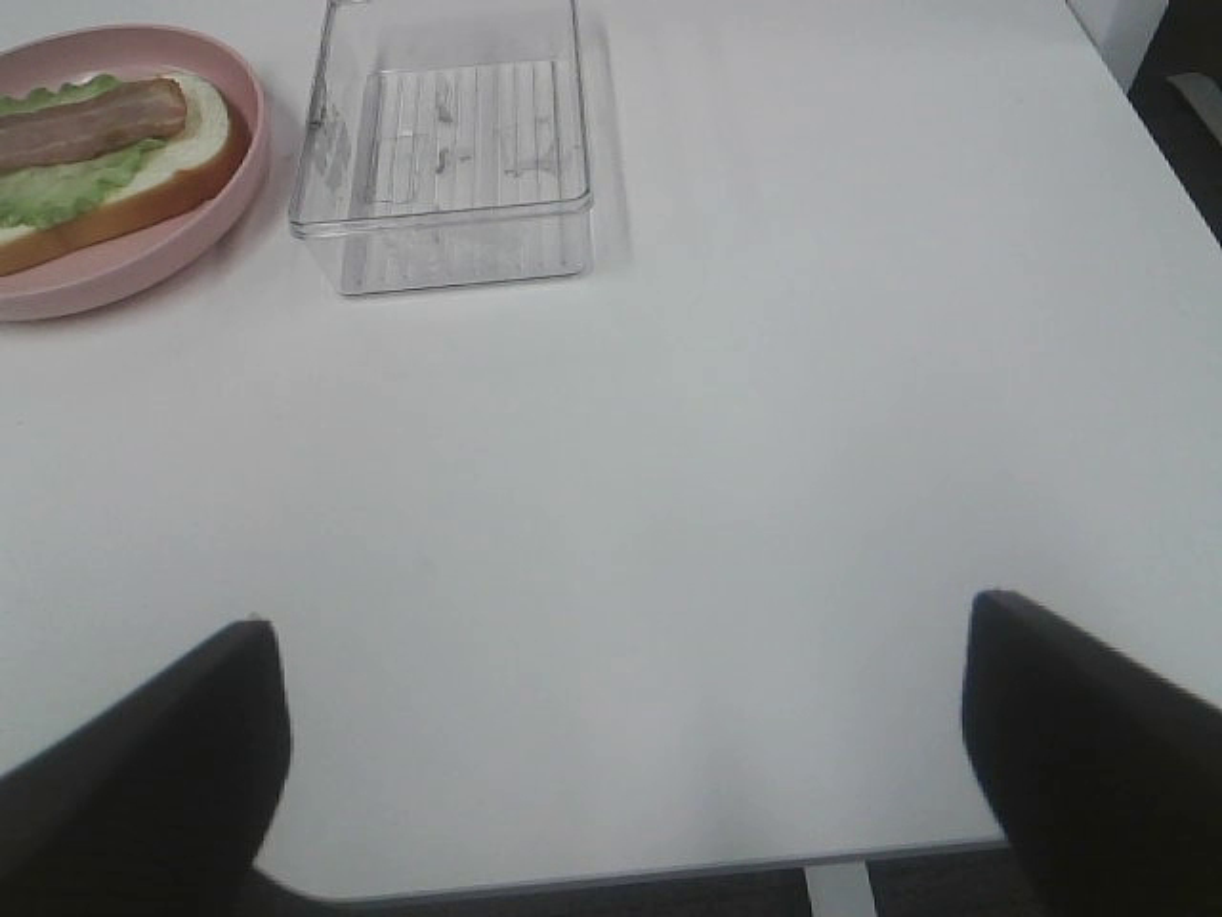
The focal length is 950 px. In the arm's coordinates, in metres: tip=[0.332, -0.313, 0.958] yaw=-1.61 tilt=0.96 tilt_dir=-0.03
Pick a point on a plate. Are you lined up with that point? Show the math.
Plate: pixel (117, 268)
Where the gripper would land if it went straight down: below the image
Gap right in the image ≈ -0.215 m
Gap up in the image ≈ 0.260 m
Image right, in the arm's axes = (cos(yaw), sin(yaw)) = (cos(-1.61), sin(-1.61)) = (-0.039, -0.999)
Image up, in the arm's axes = (-sin(yaw), cos(yaw)) = (0.999, -0.039)
Move = gap right × image right + gap up × image up = -0.215 × (-0.039, -0.999) + 0.260 × (0.999, -0.039) = (0.268, 0.205) m
Target = tip + move = (0.332, -0.313) + (0.268, 0.205) = (0.600, -0.108) m
Length of the move = √(0.268² + 0.205²) = 0.337 m
Lined up (within 0.02 m)? 0.337 ≥ 0.02, so no
